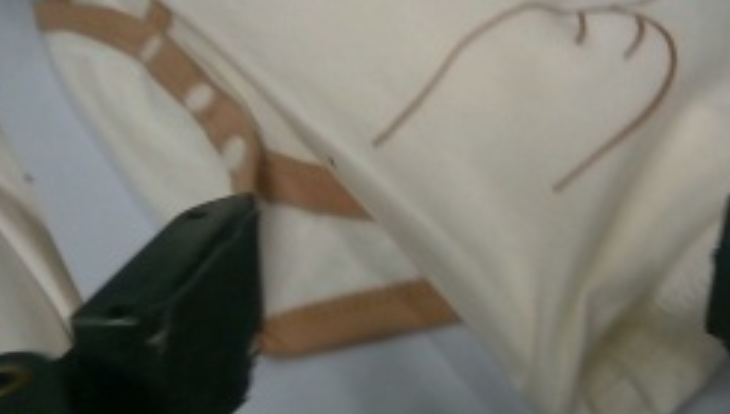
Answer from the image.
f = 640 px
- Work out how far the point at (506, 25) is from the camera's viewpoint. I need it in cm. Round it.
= 15
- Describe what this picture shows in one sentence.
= A close-up, slightly blurry view shows cream-colored fabric clothing with brown trim and a brown line drawing, lying on a pale surface with dark gripper jaws at the edges.
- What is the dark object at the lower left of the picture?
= It is a dark gripper jaw, likely part of the device carrying the camera.
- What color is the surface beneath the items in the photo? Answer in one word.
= White
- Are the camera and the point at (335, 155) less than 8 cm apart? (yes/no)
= no
